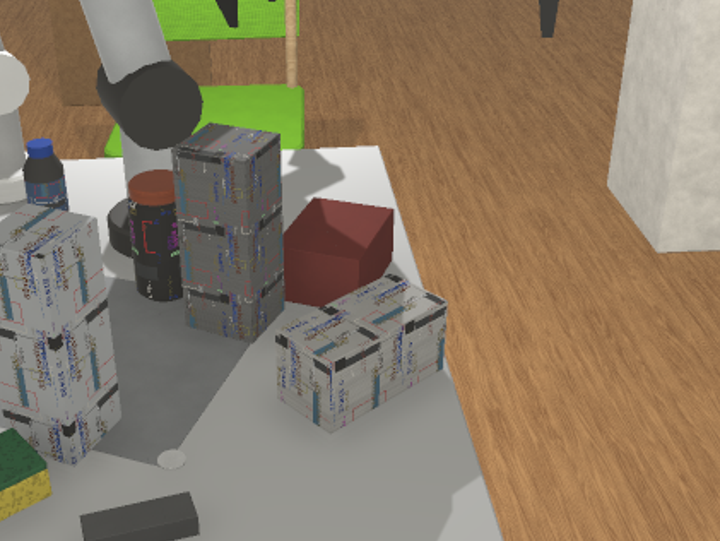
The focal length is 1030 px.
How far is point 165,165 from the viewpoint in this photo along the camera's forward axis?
1.096 m

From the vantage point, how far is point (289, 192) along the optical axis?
1.280 m

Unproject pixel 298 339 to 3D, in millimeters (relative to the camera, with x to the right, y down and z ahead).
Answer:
(-52, 58, 864)

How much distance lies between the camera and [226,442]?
0.859 m

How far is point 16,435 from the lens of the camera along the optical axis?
0.804m

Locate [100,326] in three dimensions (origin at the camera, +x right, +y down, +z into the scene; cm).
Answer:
(-21.1, 4.6, 81.8)

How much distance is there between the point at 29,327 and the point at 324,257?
0.336m

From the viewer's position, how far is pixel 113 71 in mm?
1038

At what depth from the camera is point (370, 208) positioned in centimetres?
110.4

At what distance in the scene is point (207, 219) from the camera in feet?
3.073

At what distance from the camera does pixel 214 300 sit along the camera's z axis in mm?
979

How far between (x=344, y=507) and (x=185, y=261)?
0.300 m

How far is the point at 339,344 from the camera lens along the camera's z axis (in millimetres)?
858

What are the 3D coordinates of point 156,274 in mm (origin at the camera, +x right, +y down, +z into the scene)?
(-205, 5, 1027)
